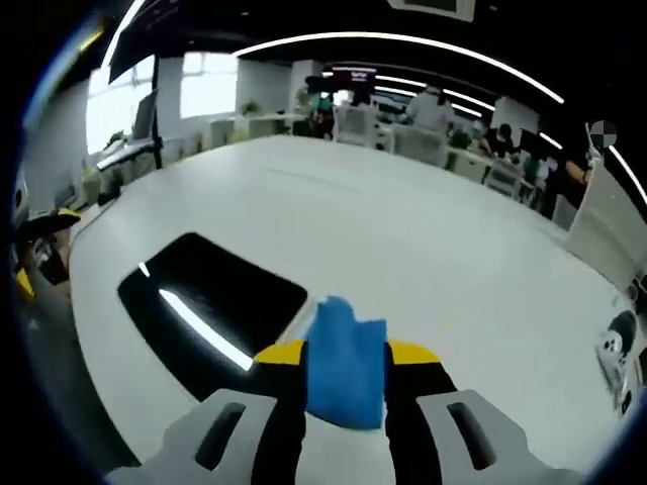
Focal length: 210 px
Looking at point (372, 126) and the blue cloth at (345, 369), the camera sits closer to the blue cloth at (345, 369).
Measured from the camera, point (443, 105) is 1.65m away.
The depth of point (442, 107) minus the depth of point (485, 192) comes out to 0.95m.
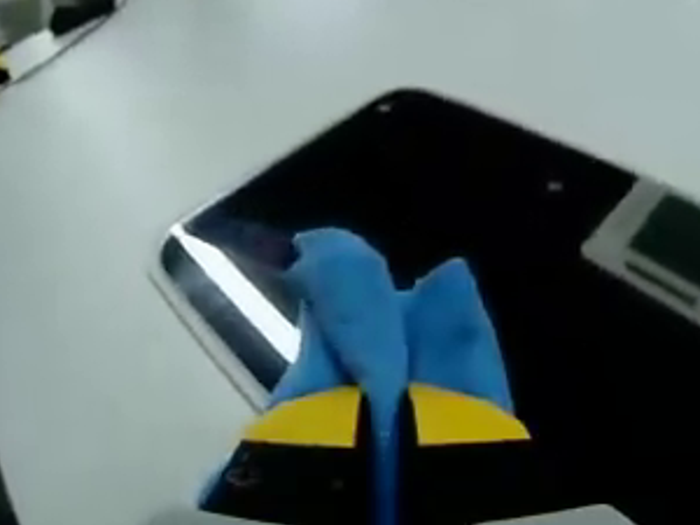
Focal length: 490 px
Looking at point (201, 36) and the bunched blue cleaning cloth at (369, 313), the camera sits closer to the bunched blue cleaning cloth at (369, 313).
Measured from the camera, point (603, 73) is 0.24m away.
The depth of point (229, 71) minus the depth of point (166, 439) comes out to 0.17m.
